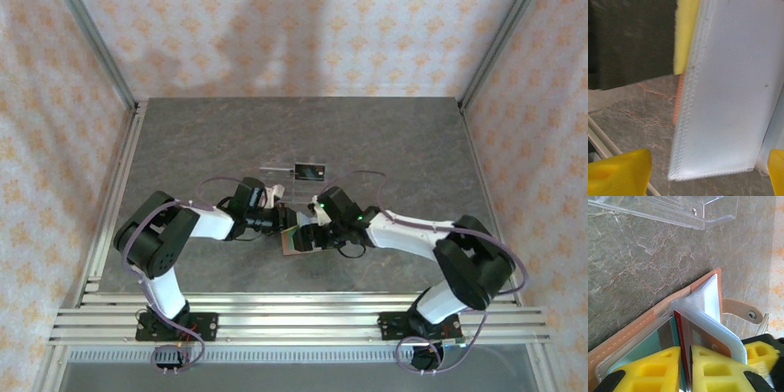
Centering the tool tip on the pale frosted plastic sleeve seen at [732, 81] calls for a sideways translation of 0.4 in to the right.
